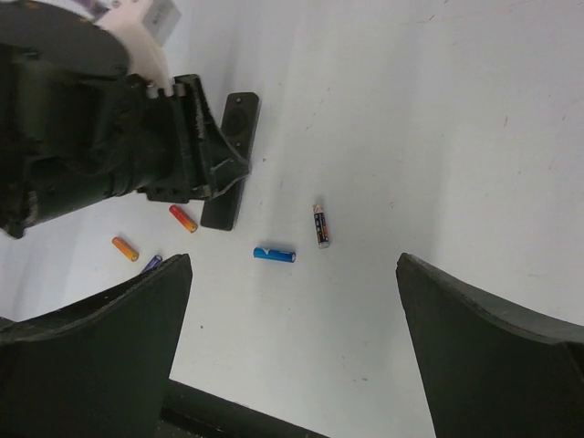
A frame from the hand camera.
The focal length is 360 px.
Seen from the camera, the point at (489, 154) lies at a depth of 12 inches.
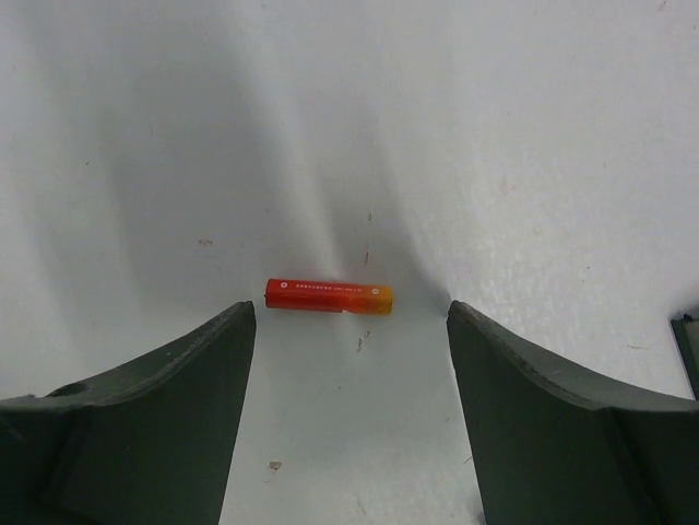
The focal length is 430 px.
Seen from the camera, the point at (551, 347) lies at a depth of 6 inches.
